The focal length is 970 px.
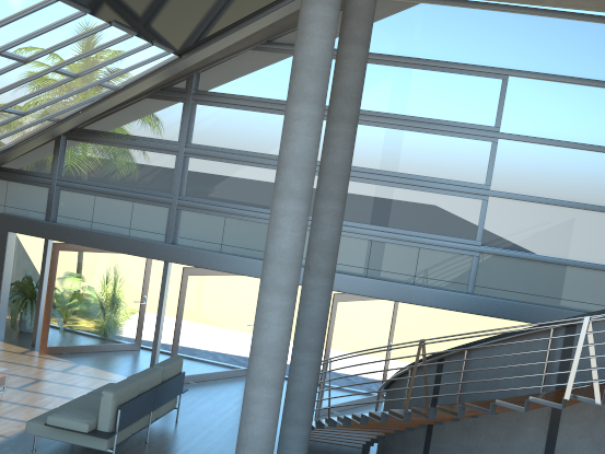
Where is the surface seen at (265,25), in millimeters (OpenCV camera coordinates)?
(-557, -2977, 14444)

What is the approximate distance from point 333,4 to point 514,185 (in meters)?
6.84

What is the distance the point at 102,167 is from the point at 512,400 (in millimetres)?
9255

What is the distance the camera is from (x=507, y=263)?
1527 cm

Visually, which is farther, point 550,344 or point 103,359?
point 103,359

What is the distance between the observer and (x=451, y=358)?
11.8m

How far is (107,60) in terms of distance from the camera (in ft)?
44.3

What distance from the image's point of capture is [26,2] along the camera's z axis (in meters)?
10.3

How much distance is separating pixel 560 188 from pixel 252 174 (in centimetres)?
484

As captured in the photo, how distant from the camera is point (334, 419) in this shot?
457 inches

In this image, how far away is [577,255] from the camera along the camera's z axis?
15.2 m

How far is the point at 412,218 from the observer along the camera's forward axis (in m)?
15.4

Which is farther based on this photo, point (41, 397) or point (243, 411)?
point (41, 397)

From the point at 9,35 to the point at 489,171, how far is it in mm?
7633

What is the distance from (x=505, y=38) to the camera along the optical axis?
15.2 meters

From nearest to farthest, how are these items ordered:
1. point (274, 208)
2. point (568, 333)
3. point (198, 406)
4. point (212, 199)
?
1. point (274, 208)
2. point (568, 333)
3. point (198, 406)
4. point (212, 199)

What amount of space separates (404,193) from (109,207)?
5.07 m

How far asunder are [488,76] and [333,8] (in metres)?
6.48

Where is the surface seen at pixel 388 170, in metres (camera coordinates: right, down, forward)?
(1.35, -0.89, 15.45)

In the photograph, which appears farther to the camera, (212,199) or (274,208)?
(212,199)

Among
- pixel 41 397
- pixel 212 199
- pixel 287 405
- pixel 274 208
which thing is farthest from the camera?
pixel 212 199

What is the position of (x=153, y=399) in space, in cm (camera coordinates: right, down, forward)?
(-192, 223, 1236)

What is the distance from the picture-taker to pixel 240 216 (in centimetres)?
1593
